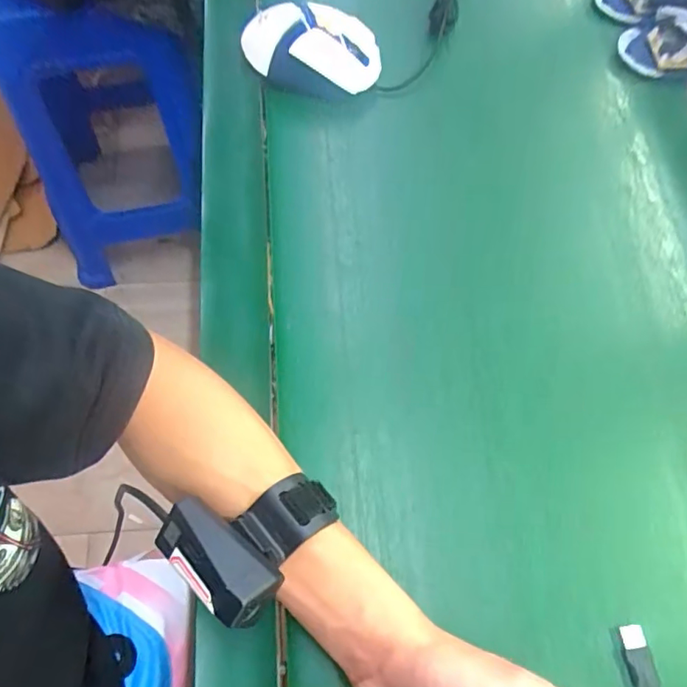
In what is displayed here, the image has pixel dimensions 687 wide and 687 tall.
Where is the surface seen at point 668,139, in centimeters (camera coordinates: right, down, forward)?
(30.7, -18.3, 55.5)

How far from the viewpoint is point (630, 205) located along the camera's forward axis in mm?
505

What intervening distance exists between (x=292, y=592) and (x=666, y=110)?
22.62 inches

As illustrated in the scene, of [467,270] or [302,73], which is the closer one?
[467,270]

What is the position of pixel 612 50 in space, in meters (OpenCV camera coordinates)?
(0.274, -0.287, 0.617)

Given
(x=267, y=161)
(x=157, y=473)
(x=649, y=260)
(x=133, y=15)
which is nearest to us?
(x=157, y=473)

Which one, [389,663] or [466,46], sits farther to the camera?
[466,46]

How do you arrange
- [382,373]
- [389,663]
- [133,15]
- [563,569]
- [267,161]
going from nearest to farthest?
[389,663] → [563,569] → [382,373] → [267,161] → [133,15]

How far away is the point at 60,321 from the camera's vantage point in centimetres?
28.0

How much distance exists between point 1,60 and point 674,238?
1.18m

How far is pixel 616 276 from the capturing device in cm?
45.9

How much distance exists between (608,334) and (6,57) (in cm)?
116.8

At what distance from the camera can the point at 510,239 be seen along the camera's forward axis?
0.47 metres

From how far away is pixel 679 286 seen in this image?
0.47 metres

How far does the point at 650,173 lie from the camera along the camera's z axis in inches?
20.74

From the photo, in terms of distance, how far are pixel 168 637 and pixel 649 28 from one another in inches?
30.85

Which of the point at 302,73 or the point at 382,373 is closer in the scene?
the point at 382,373

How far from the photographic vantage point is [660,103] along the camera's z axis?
57.5 centimetres

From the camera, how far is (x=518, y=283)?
1.487 feet

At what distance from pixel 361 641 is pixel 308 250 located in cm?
31.5

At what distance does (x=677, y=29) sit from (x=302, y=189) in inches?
16.51

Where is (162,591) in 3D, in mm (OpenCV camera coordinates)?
(-180, 247, 479)

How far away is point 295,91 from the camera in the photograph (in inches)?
21.80
